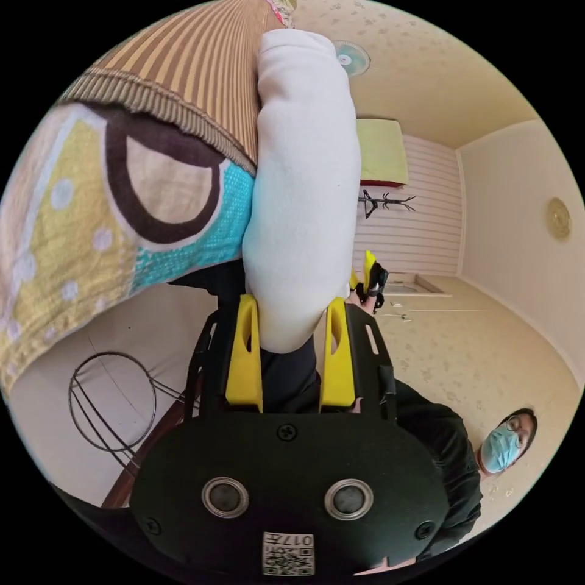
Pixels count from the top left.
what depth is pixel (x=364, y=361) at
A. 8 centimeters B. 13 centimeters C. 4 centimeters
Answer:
A. 8 centimeters
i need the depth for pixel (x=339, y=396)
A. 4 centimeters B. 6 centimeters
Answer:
B. 6 centimeters
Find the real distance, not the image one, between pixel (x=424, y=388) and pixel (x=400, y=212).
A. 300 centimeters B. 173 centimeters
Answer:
A. 300 centimeters
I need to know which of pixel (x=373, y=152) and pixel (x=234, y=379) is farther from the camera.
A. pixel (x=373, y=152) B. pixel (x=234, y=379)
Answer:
A. pixel (x=373, y=152)
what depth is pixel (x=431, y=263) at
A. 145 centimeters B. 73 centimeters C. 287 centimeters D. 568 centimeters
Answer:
C. 287 centimeters
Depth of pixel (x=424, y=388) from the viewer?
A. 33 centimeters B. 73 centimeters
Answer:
B. 73 centimeters
